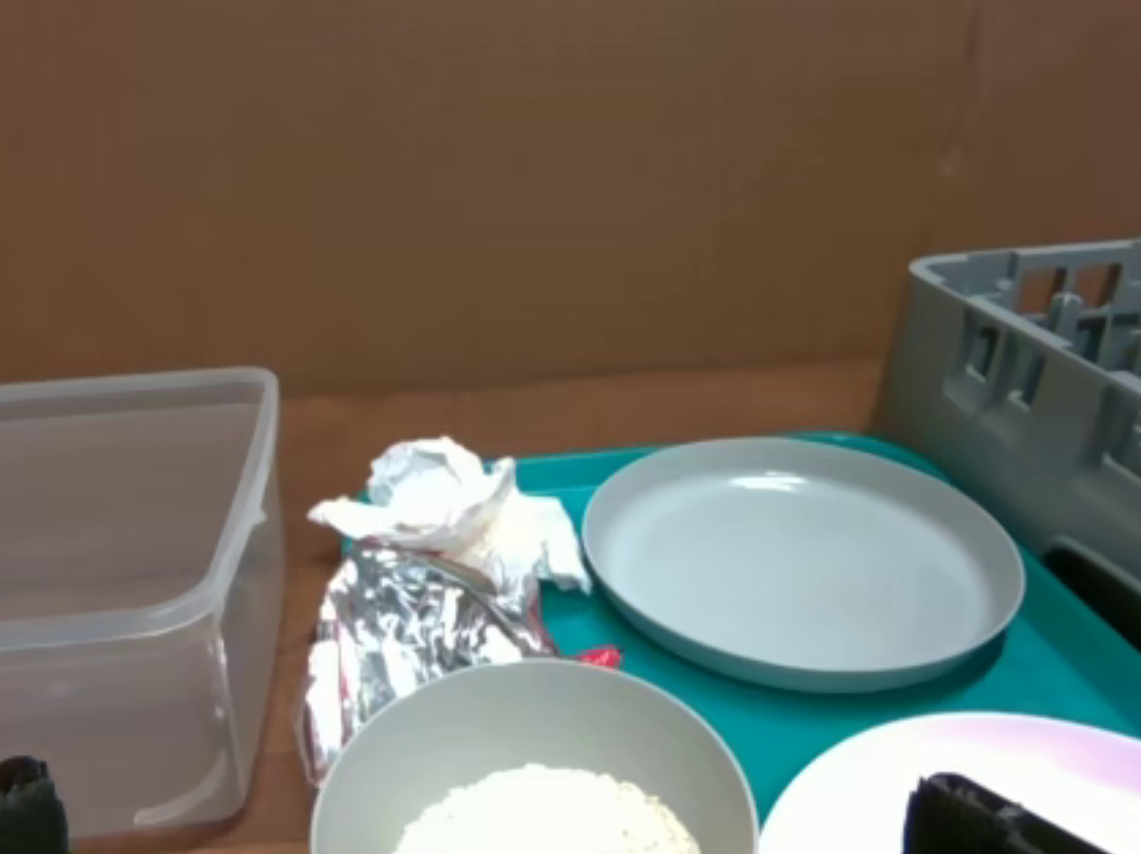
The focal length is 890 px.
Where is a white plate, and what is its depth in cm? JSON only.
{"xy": [801, 560], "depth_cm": 41.4}
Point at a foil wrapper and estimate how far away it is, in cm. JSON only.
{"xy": [419, 623], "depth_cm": 32.4}
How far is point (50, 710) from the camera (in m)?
0.261
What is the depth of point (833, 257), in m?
0.596
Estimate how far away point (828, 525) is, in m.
0.439
